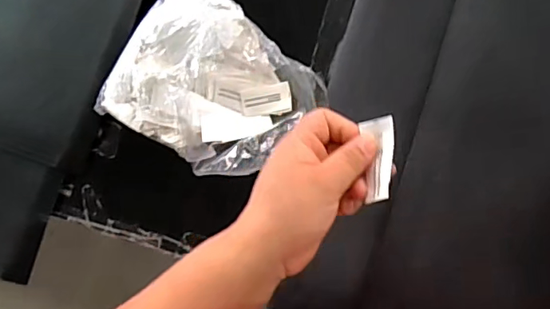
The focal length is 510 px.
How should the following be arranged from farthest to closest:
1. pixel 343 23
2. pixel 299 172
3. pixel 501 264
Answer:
pixel 343 23
pixel 501 264
pixel 299 172

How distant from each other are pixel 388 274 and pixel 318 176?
5.42 inches

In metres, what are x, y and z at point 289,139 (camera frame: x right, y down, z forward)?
(0.011, -0.011, 0.369)

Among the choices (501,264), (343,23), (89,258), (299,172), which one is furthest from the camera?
(89,258)

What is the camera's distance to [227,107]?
504 mm

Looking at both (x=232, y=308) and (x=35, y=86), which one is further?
(x=35, y=86)

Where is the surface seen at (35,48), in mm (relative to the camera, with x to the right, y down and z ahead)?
(-248, -110, 547)

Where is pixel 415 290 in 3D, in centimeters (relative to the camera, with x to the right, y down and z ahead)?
(11.8, 11.4, 42.3)

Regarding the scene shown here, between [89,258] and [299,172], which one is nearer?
[299,172]

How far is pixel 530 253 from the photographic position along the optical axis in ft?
1.35

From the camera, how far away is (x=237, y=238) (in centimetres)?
34.6

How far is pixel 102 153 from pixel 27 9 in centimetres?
17.4

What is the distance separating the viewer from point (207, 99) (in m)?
0.50

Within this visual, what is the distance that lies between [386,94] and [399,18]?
0.08 meters

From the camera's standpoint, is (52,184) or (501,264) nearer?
(501,264)

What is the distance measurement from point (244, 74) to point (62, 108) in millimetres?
195

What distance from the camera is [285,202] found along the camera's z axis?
341 millimetres

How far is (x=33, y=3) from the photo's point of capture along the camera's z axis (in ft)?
1.81

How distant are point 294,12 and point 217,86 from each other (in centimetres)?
11.2

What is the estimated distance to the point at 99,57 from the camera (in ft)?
1.73

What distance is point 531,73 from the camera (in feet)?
1.42

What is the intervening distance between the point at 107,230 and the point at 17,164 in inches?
4.62

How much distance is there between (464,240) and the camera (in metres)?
0.43
